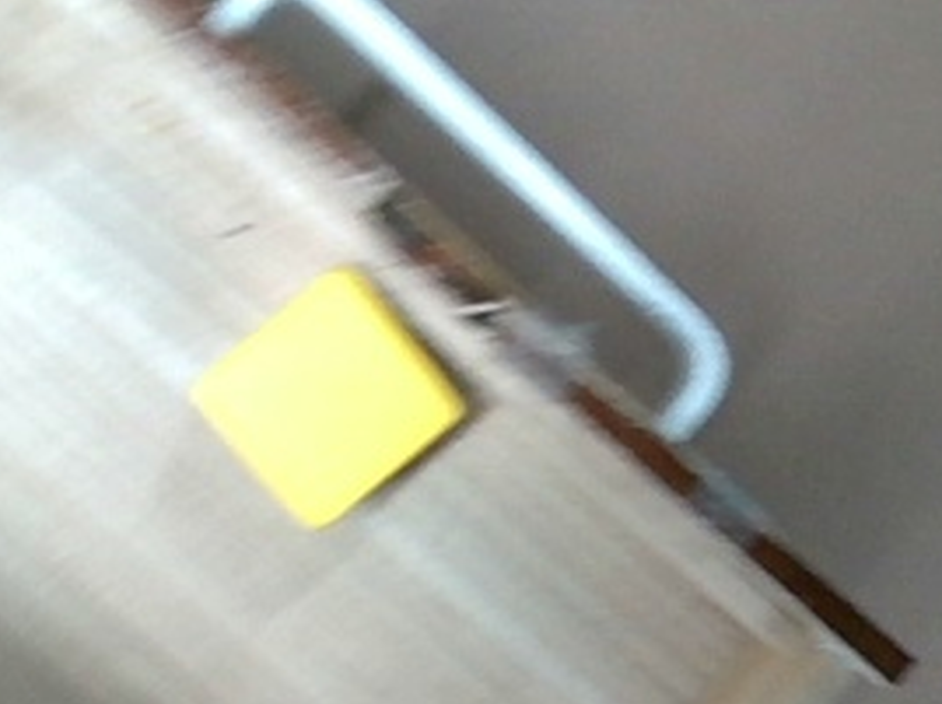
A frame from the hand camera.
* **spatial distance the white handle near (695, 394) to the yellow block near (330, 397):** 12.3cm.
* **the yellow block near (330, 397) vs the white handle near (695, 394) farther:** The white handle.
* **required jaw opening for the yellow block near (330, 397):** 5.8cm.
